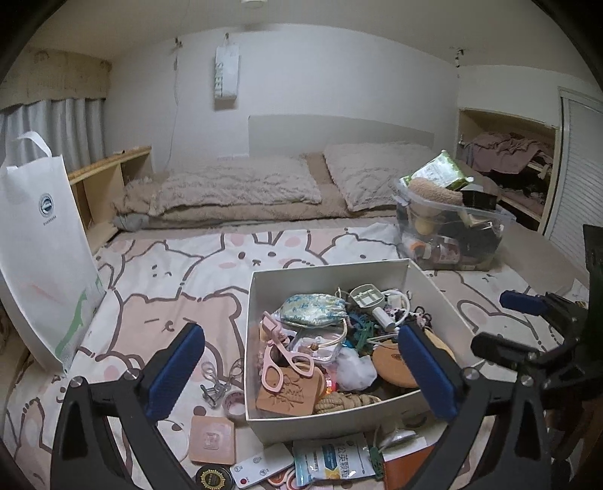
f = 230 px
[request] closest to cam between pixel (136, 289) and pixel (226, 160)?
[reply] pixel (136, 289)
[request] closest to cam between pixel (433, 124) and pixel (262, 247)?
[reply] pixel (262, 247)
[request] closest to cam between pixel (122, 355) and pixel (410, 105)?
[reply] pixel (122, 355)
[request] From where this photo was taken, how far away is pixel (320, 155) in cm?
[reply] 109
